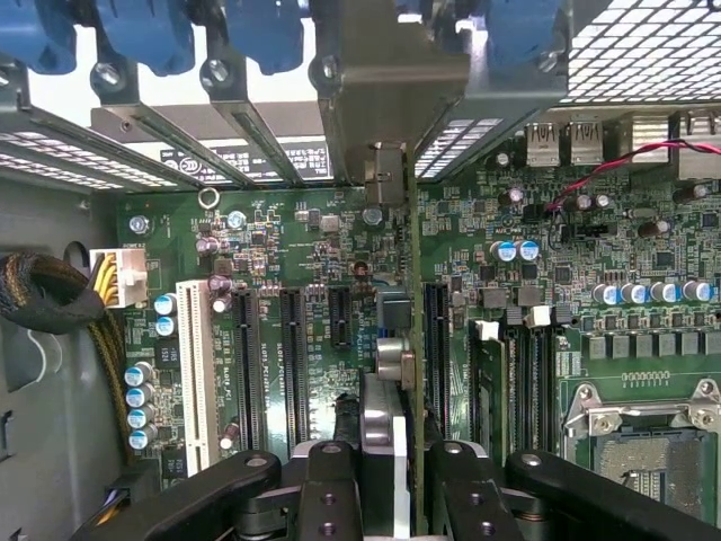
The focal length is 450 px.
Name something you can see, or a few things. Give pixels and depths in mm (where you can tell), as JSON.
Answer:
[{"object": "gpu", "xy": [414, 339]}, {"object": "motherboard", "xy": [294, 272], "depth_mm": 192}]

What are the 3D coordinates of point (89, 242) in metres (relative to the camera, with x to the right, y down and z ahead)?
(-0.110, -0.013, 0.179)

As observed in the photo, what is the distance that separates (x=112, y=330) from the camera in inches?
7.21

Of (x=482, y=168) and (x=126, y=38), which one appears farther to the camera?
(x=482, y=168)

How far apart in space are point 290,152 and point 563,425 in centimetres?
16.6

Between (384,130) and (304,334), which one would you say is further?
(304,334)

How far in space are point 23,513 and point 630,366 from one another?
0.783 feet

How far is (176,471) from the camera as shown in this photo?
191 mm

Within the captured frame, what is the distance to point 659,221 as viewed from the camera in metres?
0.183

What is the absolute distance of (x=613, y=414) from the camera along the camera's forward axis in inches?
7.63

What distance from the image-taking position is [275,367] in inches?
7.60

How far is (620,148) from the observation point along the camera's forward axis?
171mm

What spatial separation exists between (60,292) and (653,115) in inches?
8.62

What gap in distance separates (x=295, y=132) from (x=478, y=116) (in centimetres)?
4.5

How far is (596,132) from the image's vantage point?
17.4 centimetres

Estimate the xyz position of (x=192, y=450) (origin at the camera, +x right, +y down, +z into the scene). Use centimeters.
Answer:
(-6.9, 7.2, 18.2)

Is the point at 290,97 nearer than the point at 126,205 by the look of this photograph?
Yes

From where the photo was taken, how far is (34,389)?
14.8cm
